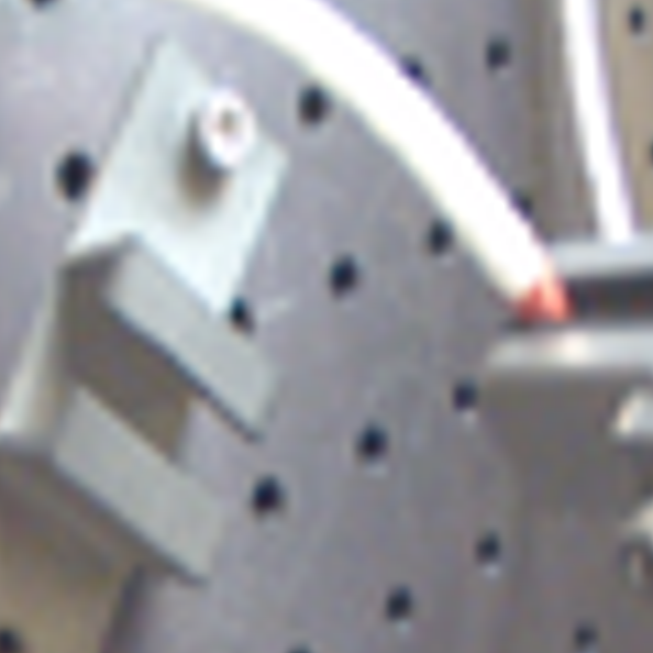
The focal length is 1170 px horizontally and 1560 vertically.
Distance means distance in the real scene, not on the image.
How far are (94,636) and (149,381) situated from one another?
32mm

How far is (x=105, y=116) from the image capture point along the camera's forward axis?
18.7 cm

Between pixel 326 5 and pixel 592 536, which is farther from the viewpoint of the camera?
pixel 592 536

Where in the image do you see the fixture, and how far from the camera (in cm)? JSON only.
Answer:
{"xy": [116, 448], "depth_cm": 15.6}

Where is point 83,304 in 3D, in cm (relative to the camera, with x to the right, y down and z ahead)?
(-3.7, -0.3, 17.3)

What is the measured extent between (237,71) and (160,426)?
5.0 centimetres

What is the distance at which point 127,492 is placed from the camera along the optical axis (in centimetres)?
15.7

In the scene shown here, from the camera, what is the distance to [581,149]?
0.255 metres

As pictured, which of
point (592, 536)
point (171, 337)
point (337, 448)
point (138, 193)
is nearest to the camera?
point (171, 337)

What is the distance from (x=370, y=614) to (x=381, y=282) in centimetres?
4.7

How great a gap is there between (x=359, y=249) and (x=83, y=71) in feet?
0.195

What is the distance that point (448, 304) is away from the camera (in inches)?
9.04

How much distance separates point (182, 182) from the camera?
191 millimetres

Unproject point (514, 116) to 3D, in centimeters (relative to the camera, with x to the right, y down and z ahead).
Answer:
(4.0, -3.3, 24.2)

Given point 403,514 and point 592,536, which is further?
point 592,536

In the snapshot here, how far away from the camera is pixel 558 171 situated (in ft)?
0.821

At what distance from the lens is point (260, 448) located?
7.99 inches

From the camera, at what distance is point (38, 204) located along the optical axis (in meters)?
0.179
